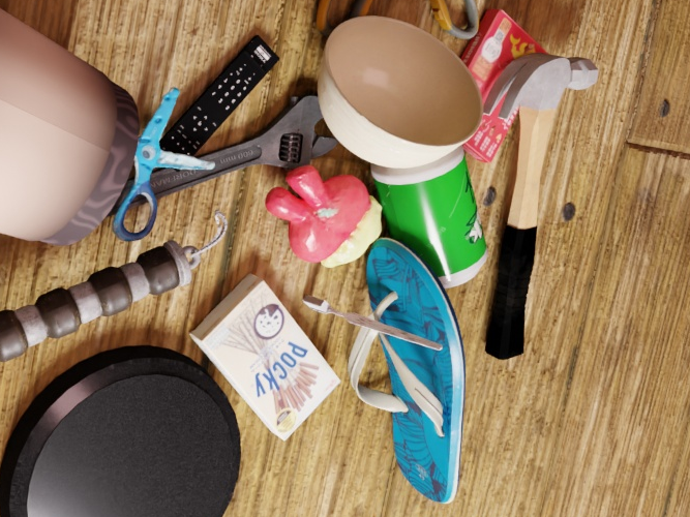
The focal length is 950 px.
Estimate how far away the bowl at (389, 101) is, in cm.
84.4
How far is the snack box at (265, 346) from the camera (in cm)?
89.0
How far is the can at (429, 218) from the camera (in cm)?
91.2
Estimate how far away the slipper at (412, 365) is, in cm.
92.3
